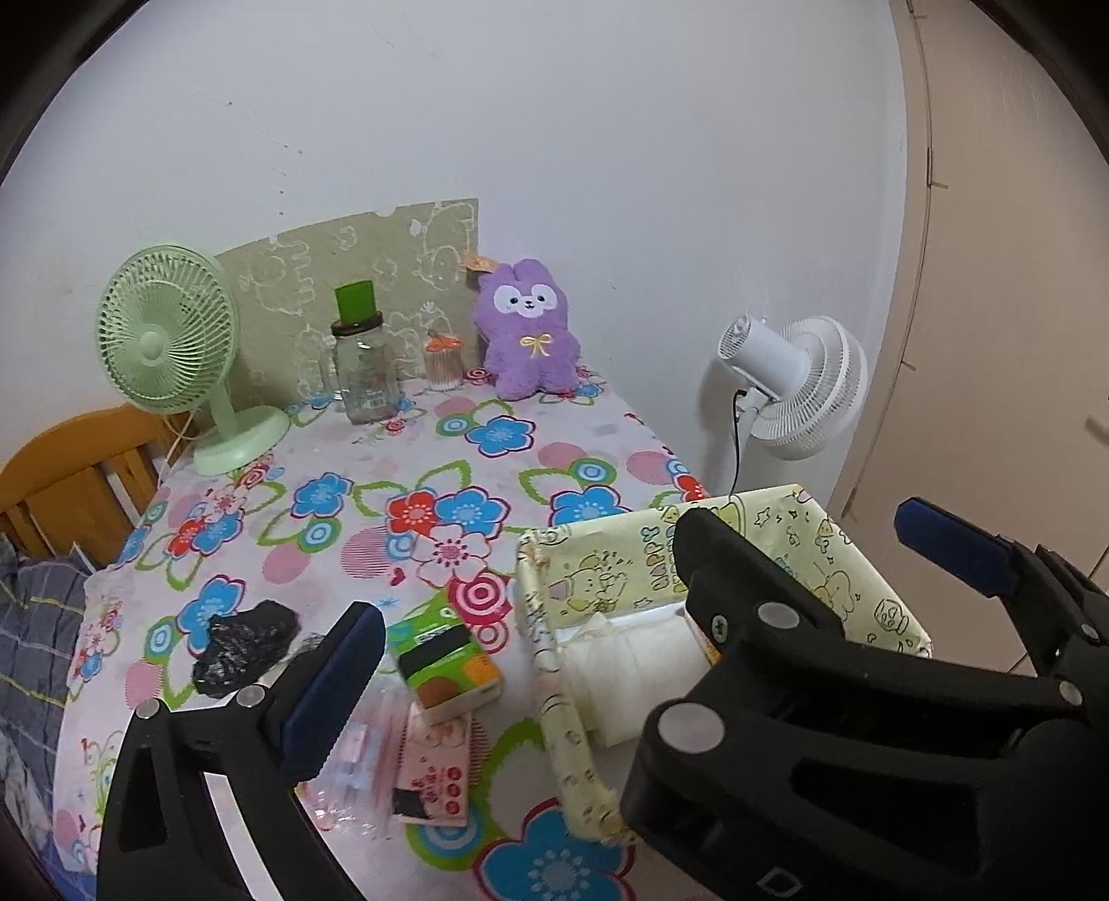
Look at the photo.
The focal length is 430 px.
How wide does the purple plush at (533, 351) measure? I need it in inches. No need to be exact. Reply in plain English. The estimated width of the purple plush at (533, 351) is 5 inches.
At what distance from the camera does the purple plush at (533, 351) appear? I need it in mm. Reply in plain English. From the lens, the purple plush at (533, 351) is about 549 millimetres away.
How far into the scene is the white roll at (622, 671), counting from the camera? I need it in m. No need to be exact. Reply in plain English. From the lens, the white roll at (622, 671) is about 0.22 metres away.
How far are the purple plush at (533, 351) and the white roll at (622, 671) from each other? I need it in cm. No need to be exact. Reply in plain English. The distance separating the purple plush at (533, 351) and the white roll at (622, 671) is roughly 44 centimetres.
